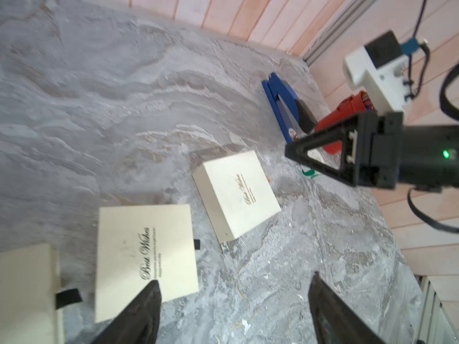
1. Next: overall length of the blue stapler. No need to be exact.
13cm
